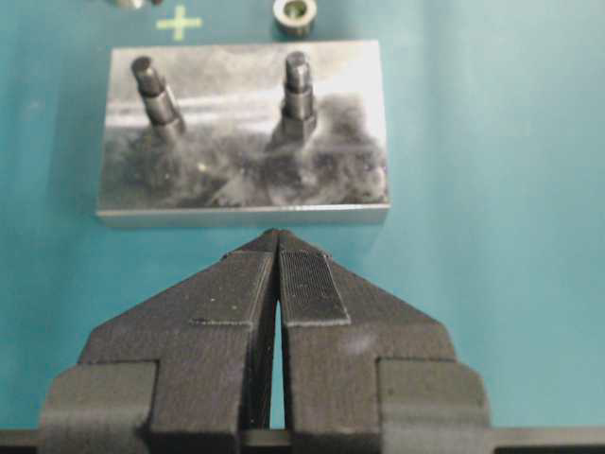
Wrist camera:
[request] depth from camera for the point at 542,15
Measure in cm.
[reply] 35.4 cm
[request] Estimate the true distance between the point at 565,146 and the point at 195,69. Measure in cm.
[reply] 20.5 cm
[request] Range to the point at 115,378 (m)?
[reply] 0.079 m
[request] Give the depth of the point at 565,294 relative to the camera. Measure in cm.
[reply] 29.7 cm
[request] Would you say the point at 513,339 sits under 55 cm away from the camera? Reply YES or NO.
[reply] YES
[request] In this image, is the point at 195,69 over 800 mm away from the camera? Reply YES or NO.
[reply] NO
